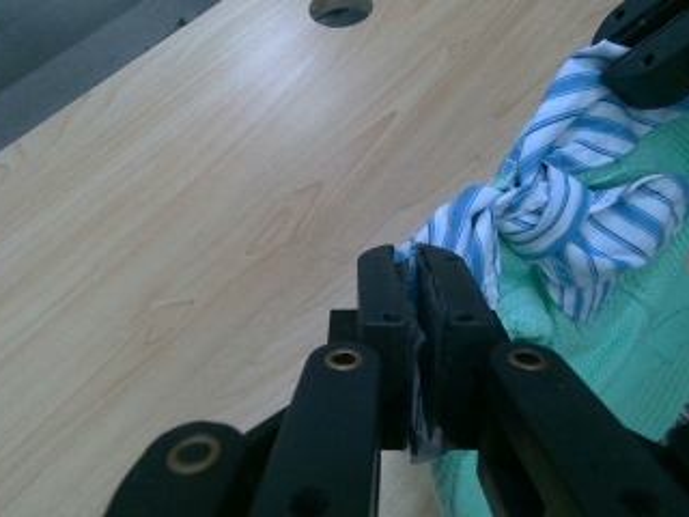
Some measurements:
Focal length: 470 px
Q: Where in the image do you see the knot, and how far from the camera (in m)?
A: (535, 205), 0.108m
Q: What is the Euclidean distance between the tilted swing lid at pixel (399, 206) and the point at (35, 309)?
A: This image doesn't seem to have a tilted swing lid in it.
